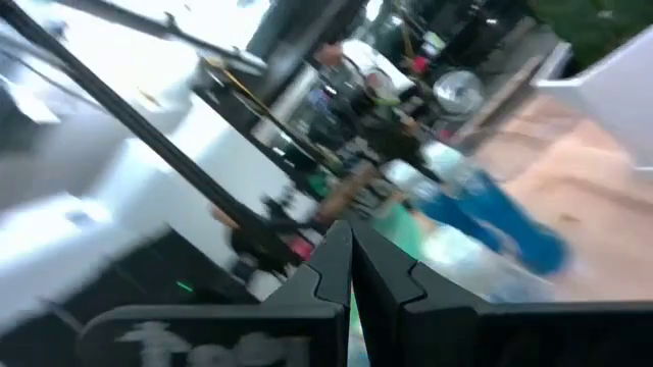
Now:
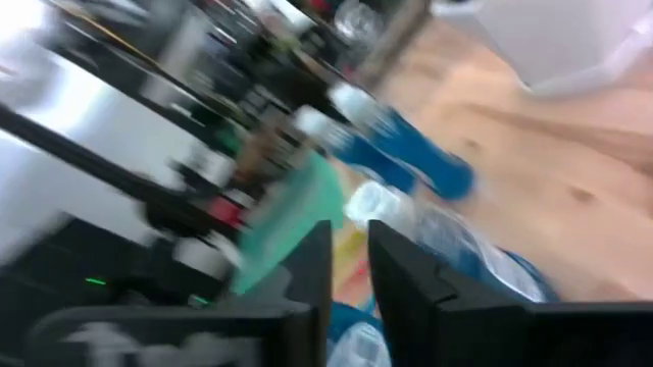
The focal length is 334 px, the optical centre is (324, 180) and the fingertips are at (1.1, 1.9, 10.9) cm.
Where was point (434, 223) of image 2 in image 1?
[510, 279]
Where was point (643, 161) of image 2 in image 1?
out of view
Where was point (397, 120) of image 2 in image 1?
[488, 182]
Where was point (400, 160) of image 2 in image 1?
[488, 223]
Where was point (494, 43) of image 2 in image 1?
[601, 119]
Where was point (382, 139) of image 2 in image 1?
[470, 198]
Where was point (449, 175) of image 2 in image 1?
[538, 243]
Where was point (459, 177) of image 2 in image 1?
[551, 248]
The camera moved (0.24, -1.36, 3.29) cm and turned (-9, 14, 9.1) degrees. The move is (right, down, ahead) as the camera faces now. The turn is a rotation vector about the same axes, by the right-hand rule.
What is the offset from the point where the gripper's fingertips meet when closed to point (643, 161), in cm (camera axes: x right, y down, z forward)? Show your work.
Match in image 1: out of view, so can't triangulate
Estimated depth ≈ 23.0 cm
Right of the camera ≈ 22.3 cm
Down from the camera ≈ -1.3 cm
From the fingertips = (right, down, depth) - fingertips = (22.3, -1.3, 23.0) - (1.1, 1.9, 10.9) = (21.2, -3.2, 12.1) cm
Between the fingers? no
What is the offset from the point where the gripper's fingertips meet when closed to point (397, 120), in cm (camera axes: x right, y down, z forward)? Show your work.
Match in image 1: (488, 182)
Lens distortion: small
Without the rotation = (488, 182) rotated by (9, -14, -9.1) degrees = (392, 113)
Disparity in y = 113 - 120 = -7 px, too small to triangulate
Estimated depth ≈ 31.8 cm
Right of the camera = (x - centre x) * depth / focal length = (397 - 324) * 31.8 / 334 = 7.0 cm
Down from the camera = (y - centre y) * depth / focal length = (120 - 180) * 31.8 / 334 = -5.7 cm
From the fingertips = (right, down, depth) - fingertips = (7.0, -5.7, 31.8) - (1.1, 1.9, 10.9) = (5.9, -7.6, 20.9) cm
Between the fingers? no
